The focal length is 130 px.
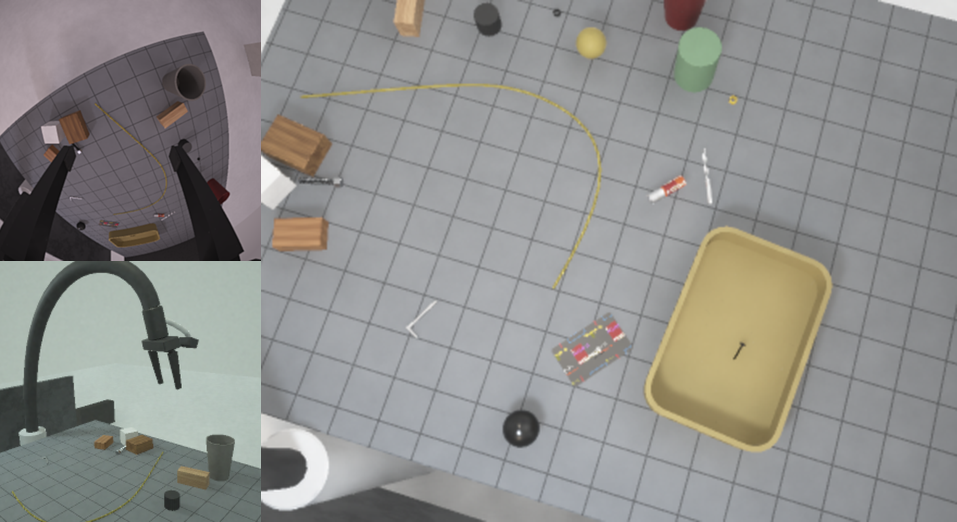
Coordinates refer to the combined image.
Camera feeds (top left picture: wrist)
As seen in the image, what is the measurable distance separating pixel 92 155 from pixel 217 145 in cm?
40.6

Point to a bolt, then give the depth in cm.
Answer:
[77,148], 32.4 cm

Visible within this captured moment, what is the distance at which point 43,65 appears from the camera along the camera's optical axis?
737 millimetres

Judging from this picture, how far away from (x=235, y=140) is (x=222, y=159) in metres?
1.098

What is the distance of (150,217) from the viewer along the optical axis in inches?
18.68

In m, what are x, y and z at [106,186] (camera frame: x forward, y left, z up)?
(0.387, 0.075, -0.177)

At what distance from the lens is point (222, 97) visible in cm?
32.3

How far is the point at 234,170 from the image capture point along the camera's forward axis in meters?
1.299

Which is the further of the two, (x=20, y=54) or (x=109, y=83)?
(x=20, y=54)

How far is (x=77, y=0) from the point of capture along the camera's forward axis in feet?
1.910

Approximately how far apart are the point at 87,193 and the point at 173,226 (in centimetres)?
49.7

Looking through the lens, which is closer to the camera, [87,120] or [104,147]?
[87,120]

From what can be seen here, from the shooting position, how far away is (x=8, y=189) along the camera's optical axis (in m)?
0.344

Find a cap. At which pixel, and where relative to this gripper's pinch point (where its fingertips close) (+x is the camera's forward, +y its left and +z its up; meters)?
[185,145], offset (0.222, -0.154, -0.021)

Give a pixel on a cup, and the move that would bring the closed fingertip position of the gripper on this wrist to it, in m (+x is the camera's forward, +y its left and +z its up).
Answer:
(186,82), offset (0.160, -0.135, 0.127)

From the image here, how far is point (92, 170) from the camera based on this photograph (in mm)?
362

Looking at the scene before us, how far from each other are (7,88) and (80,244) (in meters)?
1.352

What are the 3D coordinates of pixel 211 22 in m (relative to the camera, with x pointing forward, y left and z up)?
(0.710, -0.739, 0.946)

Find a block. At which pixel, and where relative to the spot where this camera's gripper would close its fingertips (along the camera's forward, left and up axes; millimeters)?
(74, 127), offset (173, 122, 25)

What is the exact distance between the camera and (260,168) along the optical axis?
1453 millimetres

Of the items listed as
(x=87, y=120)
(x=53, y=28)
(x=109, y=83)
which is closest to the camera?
(x=109, y=83)
